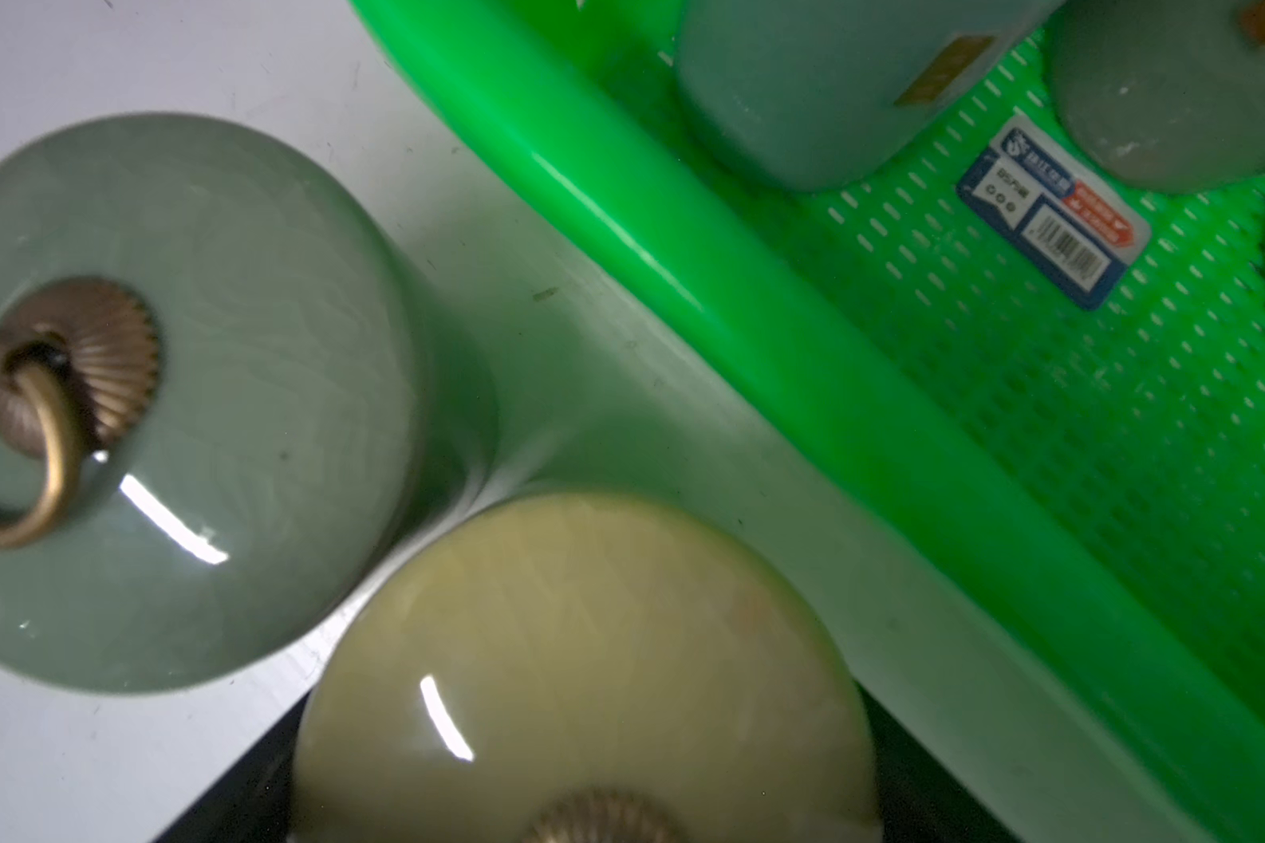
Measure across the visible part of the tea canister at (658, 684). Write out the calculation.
Actual span ≈ 7.1 cm
Opposite edges: (318, 684), (855, 684)
Span in the image = 855 − 318 = 537 px
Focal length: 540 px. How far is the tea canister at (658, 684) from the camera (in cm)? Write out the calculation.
Distance = focal length × actual span / span in the image = 540 × 7.1 / 537 = 7.1 cm
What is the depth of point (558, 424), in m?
0.161
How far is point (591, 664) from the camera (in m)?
0.066
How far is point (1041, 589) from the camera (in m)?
0.064
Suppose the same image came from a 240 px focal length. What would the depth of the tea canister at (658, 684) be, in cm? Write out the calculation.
Distance = focal length × actual span / span in the image = 240 × 7.1 / 537 = 3.2 cm
